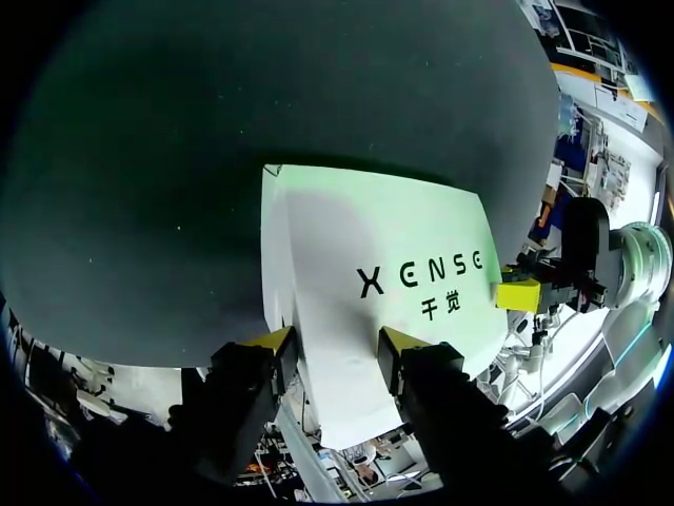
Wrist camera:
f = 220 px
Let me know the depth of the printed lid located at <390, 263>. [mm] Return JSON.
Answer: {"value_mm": 149}
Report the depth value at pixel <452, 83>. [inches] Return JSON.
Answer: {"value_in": 6.2}
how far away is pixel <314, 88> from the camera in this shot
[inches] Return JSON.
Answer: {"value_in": 4.8}
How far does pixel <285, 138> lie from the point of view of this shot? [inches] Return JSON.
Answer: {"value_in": 5.3}
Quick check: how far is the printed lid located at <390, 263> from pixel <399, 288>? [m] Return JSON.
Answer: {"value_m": 0.019}
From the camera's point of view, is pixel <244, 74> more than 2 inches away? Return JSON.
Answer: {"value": true}
